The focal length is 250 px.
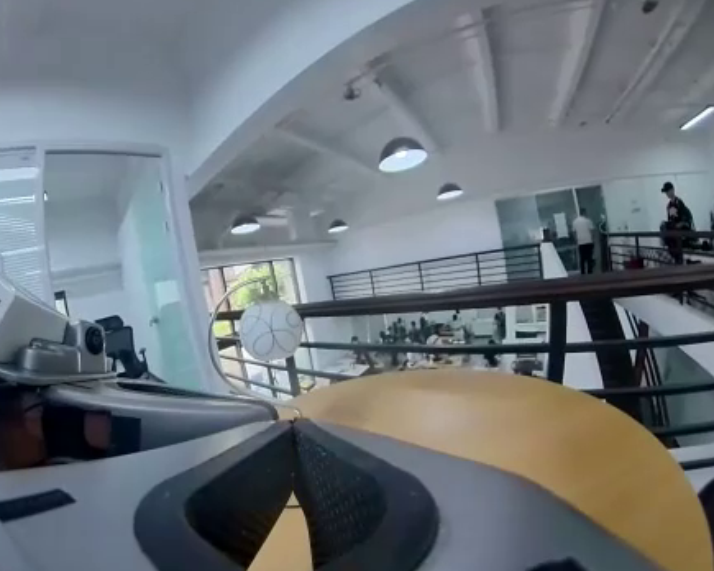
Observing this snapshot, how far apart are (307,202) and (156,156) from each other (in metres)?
3.961

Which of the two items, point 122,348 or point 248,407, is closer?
point 248,407

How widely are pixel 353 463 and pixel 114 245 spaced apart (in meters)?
4.538

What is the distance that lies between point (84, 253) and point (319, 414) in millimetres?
4213

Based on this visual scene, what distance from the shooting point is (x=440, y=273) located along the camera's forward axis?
5777 mm

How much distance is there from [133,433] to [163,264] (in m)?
2.209

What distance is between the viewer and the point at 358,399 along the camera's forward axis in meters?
0.711

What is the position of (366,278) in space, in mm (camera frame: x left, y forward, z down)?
(-256, 6454, -189)

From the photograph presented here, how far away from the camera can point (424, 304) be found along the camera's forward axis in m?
1.002

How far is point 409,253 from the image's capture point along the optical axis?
599.7cm

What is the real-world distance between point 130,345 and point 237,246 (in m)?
2.912

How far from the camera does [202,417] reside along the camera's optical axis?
6.8 centimetres

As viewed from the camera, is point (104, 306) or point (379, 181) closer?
point (104, 306)

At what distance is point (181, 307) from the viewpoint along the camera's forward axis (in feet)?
5.193

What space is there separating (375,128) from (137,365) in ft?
16.387

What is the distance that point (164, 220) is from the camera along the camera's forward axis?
1523 millimetres

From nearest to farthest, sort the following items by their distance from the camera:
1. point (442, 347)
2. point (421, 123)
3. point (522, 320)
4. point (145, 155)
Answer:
1. point (442, 347)
2. point (145, 155)
3. point (421, 123)
4. point (522, 320)

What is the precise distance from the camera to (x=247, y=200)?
4454 mm

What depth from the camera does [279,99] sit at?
3.765 feet

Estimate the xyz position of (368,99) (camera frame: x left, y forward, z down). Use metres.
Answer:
(-0.290, 3.275, -2.713)

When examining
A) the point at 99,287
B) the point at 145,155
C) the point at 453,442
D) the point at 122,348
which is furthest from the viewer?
the point at 99,287

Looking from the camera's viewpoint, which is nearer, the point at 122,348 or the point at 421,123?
the point at 122,348

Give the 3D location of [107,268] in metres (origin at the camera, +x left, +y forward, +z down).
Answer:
(3.695, 2.567, -0.332)
